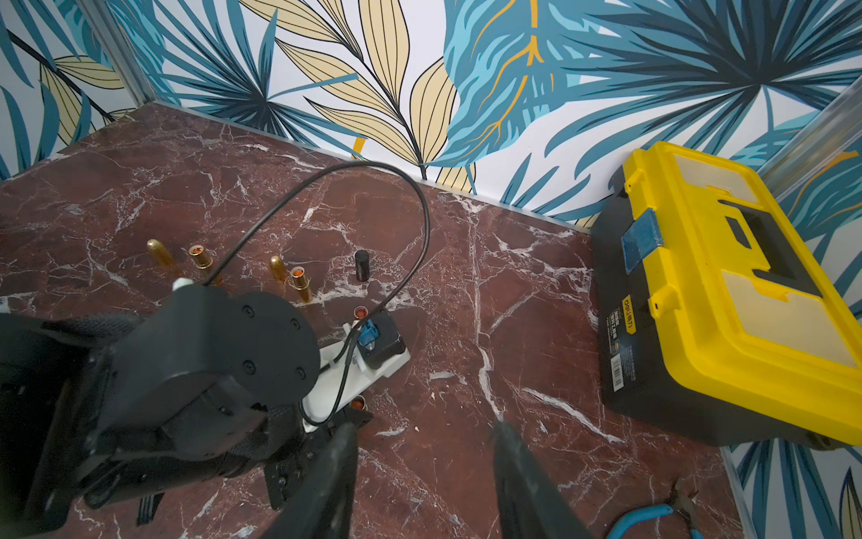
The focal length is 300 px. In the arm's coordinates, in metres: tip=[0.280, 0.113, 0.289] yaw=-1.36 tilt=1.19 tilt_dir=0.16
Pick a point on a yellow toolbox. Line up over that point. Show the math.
Yellow toolbox: pixel (732, 332)
Going straight down, the gripper lands at: (387, 514)
Offset right in the image ≈ 0.279 m
Offset up in the image ≈ 0.109 m
Image right, in the arm's axes = (cos(yaw), sin(yaw)) = (cos(-1.36), sin(-1.36)) = (0.209, -0.978)
Image up, in the arm's axes = (-sin(yaw), cos(yaw)) = (0.978, 0.209)
Move = offset right × image right + offset up × image up = 0.279 × (0.209, -0.978) + 0.109 × (0.978, 0.209) = (0.165, -0.250) m
New position = tip + move = (0.280, 0.113) + (0.165, -0.250) = (0.445, -0.137) m
Length of the move = √(0.165² + (-0.250)²) = 0.300 m
Lined up to begin with (within 0.02 m)? 0.300 ≥ 0.02, so no
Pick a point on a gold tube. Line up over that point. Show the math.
Gold tube: pixel (301, 281)
Going straight down, the gripper lands at: (387, 514)
Offset right in the image ≈ -0.134 m
Offset up in the image ≈ 0.219 m
Image right, in the arm's axes = (cos(yaw), sin(yaw)) = (cos(-1.36), sin(-1.36)) = (0.209, -0.978)
Image up, in the arm's axes = (-sin(yaw), cos(yaw)) = (0.978, 0.209)
Move = offset right × image right + offset up × image up = -0.134 × (0.209, -0.978) + 0.219 × (0.978, 0.209) = (0.186, 0.177) m
New position = tip + move = (0.280, 0.113) + (0.186, 0.177) = (0.466, 0.290) m
Length of the move = √(0.186² + 0.177²) = 0.257 m
Lined up to begin with (within 0.02 m)? 0.257 ≥ 0.02, so no
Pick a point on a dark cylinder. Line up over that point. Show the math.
Dark cylinder: pixel (363, 270)
Going straight down, the gripper lands at: (387, 514)
Offset right in the image ≈ -0.059 m
Offset up in the image ≈ 0.261 m
Image right, in the arm's axes = (cos(yaw), sin(yaw)) = (cos(-1.36), sin(-1.36)) = (0.209, -0.978)
Image up, in the arm's axes = (-sin(yaw), cos(yaw)) = (0.978, 0.209)
Move = offset right × image right + offset up × image up = -0.059 × (0.209, -0.978) + 0.261 × (0.978, 0.209) = (0.243, 0.112) m
New position = tip + move = (0.280, 0.113) + (0.243, 0.112) = (0.523, 0.225) m
Length of the move = √(0.243² + 0.112²) = 0.268 m
Lined up to begin with (within 0.02 m)? 0.268 ≥ 0.02, so no
